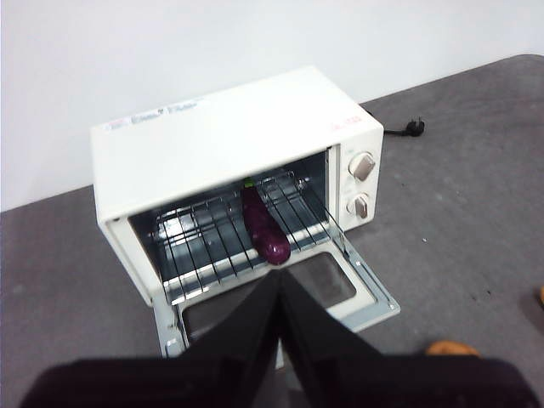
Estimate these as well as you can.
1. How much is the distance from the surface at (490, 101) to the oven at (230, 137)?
66.9 centimetres
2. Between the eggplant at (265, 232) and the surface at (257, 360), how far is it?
41.2 centimetres
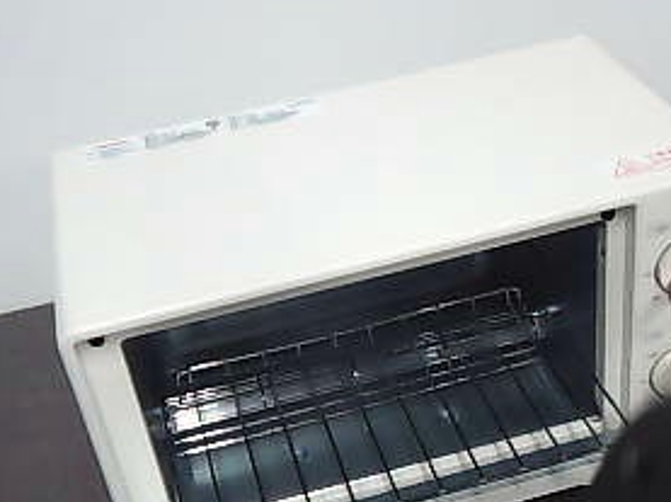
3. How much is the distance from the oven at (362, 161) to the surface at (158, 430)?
19.5 centimetres
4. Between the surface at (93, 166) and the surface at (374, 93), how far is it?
18.0 centimetres
